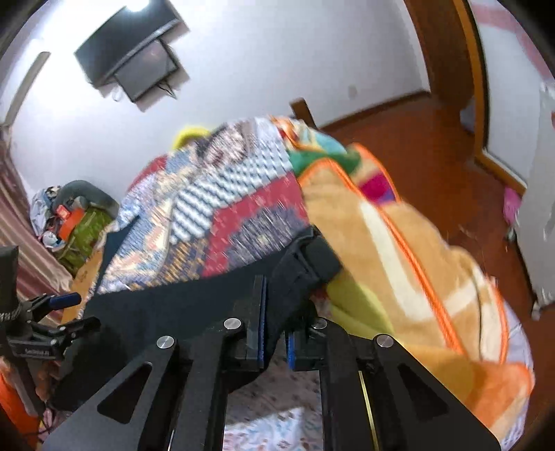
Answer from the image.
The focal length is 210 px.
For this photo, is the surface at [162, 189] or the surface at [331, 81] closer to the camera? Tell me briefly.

Looks like the surface at [162, 189].

